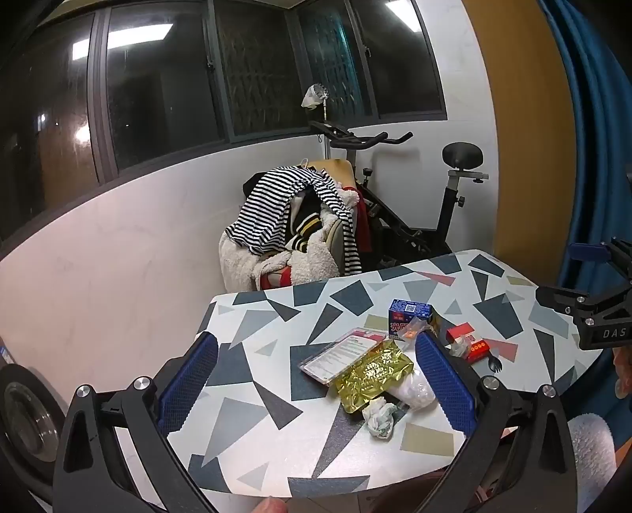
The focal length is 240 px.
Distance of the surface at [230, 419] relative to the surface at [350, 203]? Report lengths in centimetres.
89.8
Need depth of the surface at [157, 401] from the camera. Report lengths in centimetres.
6.0
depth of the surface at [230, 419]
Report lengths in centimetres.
36.4
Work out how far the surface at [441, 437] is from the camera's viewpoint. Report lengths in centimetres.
26.4
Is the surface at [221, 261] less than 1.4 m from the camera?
Yes.
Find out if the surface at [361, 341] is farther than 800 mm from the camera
No.
